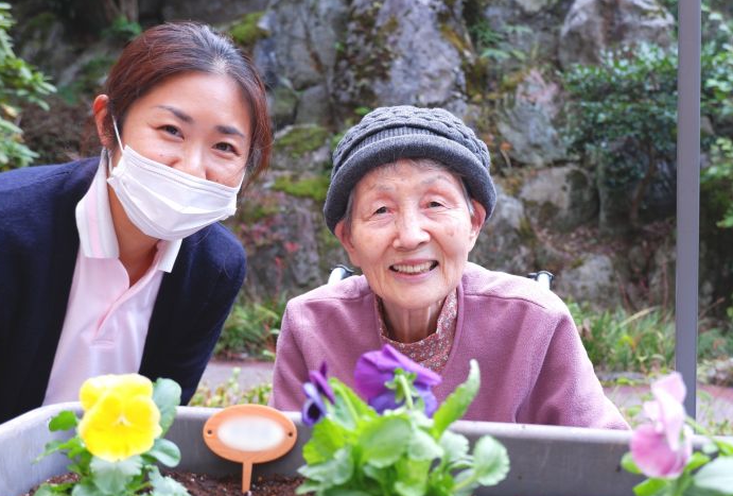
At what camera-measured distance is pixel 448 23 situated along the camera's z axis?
787cm

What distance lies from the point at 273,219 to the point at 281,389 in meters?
5.58

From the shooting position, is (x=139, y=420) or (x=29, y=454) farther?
(x=29, y=454)

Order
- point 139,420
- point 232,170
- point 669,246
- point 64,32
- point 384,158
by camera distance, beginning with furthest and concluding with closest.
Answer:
point 64,32, point 669,246, point 232,170, point 384,158, point 139,420

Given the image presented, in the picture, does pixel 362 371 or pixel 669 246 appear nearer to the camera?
pixel 362 371

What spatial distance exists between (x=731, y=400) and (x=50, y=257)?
4.51m

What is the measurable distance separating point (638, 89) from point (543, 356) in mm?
6343

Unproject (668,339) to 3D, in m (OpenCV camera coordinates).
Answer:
(2.17, 0.66, 6.06)

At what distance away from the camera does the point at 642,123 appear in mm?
7384

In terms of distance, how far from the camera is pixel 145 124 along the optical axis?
6.24 ft

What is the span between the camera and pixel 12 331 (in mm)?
1981

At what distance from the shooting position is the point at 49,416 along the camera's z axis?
1.05 m

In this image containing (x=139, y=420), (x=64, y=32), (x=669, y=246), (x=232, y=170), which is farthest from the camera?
(x=64, y=32)

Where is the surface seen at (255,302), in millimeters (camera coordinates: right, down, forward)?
(-935, 454, 7038)

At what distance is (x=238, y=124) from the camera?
6.30ft

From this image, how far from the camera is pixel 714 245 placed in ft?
25.5

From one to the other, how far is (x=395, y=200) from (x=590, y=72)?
21.5ft

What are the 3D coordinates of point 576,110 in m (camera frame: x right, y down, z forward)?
(1.99, -1.30, 8.01)

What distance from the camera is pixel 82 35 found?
10653 millimetres

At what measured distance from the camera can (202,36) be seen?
2026 mm

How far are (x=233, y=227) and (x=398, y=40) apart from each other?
2.26 meters

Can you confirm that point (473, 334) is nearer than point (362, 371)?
No

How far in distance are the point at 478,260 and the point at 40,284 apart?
5520 millimetres
